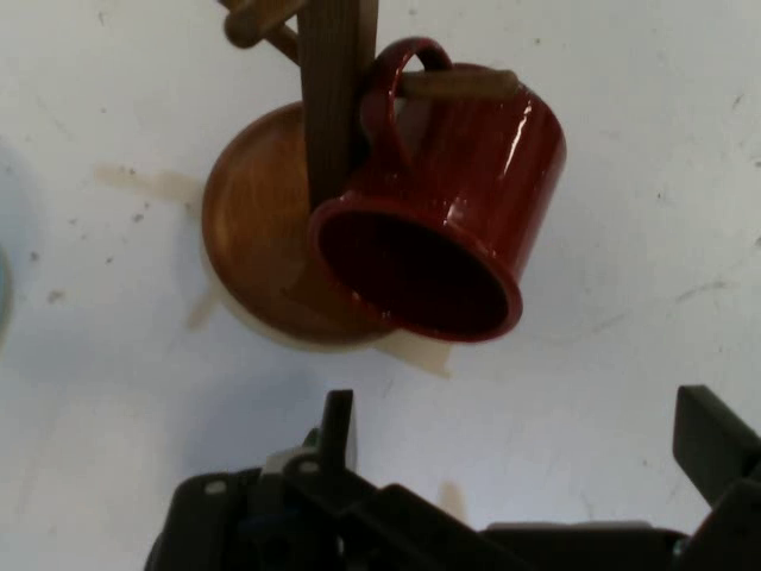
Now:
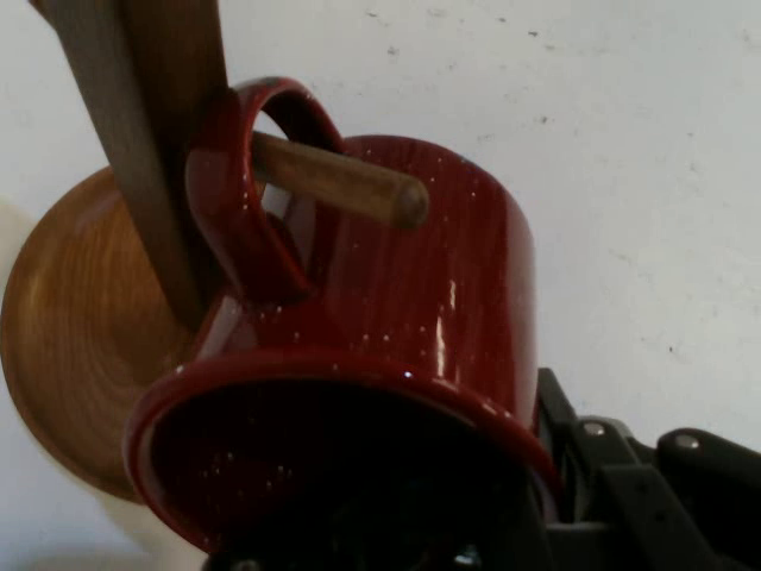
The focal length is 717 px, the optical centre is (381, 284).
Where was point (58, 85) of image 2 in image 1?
[179, 85]
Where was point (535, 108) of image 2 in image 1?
[529, 33]
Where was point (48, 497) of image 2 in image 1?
[244, 358]
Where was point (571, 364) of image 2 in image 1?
[584, 217]
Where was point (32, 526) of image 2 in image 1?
[239, 377]
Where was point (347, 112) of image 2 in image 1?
hidden
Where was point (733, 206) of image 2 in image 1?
[695, 79]
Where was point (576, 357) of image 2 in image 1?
[587, 212]
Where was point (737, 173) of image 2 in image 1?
[696, 52]
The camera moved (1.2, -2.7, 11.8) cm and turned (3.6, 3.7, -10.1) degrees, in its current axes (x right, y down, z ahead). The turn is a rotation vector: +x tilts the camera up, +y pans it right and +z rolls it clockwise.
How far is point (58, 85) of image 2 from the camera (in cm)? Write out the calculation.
Same point in image 1: (179, 85)
Lens distortion: small
With the camera's turn undone = (179, 85) rotated by (-3.6, -3.7, 10.1) degrees = (167, 93)
Disparity in x = 167 - 58 = 109 px
Pixels from centre = 167 - 381 = -214 px
Depth = (focal length * move right - pixels from centre * move ahead) / disparity = (717 * 1.2 - (-214) * 11.8) / 109 = (860.4 - (-2525.2)) / 109 = 3385.6 / 109 = 31.1 cm
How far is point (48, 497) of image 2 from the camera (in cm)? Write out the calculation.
Same point in image 1: (244, 358)
Lens distortion: small
With the camera's turn undone = (244, 358) rotated by (-3.6, -3.7, 10.1) degrees = (179, 375)
Disparity in x = 179 - 48 = 131 px
Pixels from centre = 179 - 381 = -202 px
Depth = (focal length * move right - pixels from centre * move ahead) / disparity = (717 * 1.2 - (-202) * 11.8) / 131 = (860.4 - (-2383.6)) / 131 = 3244 / 131 = 24.8 cm
